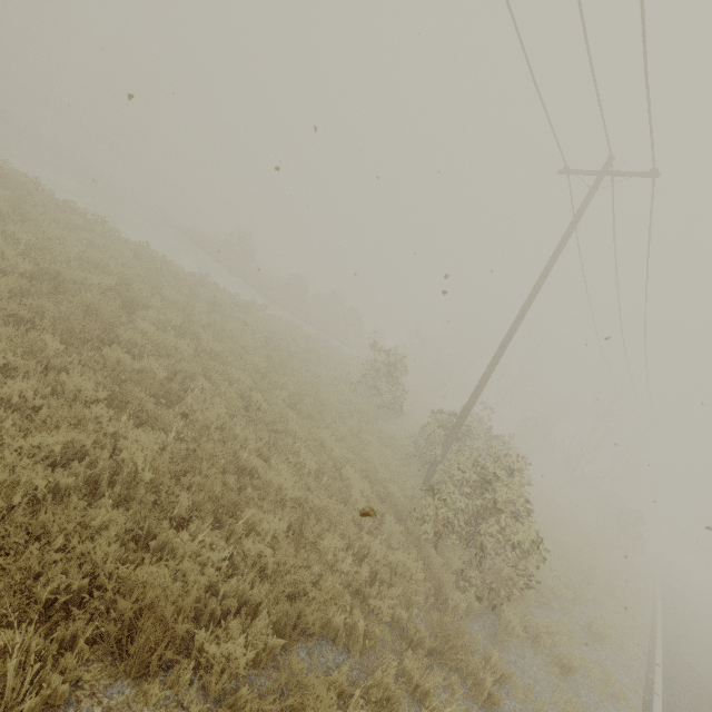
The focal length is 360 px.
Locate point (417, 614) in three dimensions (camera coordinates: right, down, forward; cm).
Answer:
(104, 434, 597)

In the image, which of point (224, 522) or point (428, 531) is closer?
point (224, 522)

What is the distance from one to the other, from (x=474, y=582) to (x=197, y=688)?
6.18 metres

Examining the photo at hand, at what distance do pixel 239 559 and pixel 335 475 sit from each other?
145 inches

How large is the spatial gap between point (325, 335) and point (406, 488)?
775 inches

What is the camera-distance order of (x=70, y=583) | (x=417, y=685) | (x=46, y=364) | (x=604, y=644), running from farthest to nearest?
(x=604, y=644), (x=46, y=364), (x=417, y=685), (x=70, y=583)

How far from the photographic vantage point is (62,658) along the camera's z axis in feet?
9.41

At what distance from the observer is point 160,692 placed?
9.93ft

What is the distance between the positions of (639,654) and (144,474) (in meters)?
14.8

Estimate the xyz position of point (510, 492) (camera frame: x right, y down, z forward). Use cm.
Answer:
(323, 285, 745)

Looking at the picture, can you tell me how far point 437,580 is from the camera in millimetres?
6855

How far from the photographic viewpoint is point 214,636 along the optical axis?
3.45 meters

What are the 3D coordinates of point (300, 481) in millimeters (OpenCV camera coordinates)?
(-1051, 2388, 6793)

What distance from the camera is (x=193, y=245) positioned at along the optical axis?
2552cm

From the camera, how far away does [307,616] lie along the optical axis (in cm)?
402

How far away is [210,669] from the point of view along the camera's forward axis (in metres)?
3.42

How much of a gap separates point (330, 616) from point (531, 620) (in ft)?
19.3

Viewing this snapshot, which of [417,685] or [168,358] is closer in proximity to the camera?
[417,685]

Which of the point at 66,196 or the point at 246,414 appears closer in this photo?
the point at 246,414

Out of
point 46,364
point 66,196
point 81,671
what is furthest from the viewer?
point 66,196

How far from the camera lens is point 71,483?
4027mm

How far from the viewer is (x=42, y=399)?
4.81 metres

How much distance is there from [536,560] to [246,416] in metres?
6.87
